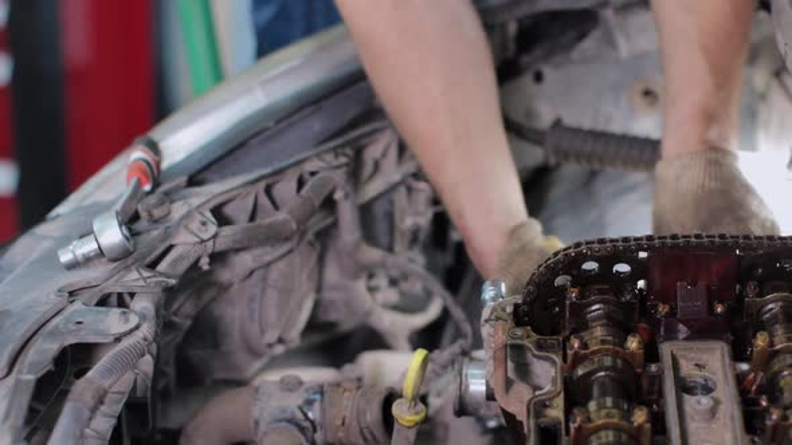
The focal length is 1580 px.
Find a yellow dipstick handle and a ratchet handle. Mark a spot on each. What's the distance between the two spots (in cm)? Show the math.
Yellow dipstick handle: pixel (412, 392), depth ≈ 126.8 cm
Ratchet handle: pixel (144, 164), depth ≈ 147.8 cm
Difference in the image plane ≈ 31.4 cm
Depth difference = 147.8 − 126.8 = 21.0 cm
Straight-line distance = √(difference in the image plane² + depth difference²) = √(31.4² + 21.0²) = 37.8 cm
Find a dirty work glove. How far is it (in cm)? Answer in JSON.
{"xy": [708, 197], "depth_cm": 140.7}
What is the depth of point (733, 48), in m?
1.47
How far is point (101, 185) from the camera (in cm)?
149.2
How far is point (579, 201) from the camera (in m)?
1.67
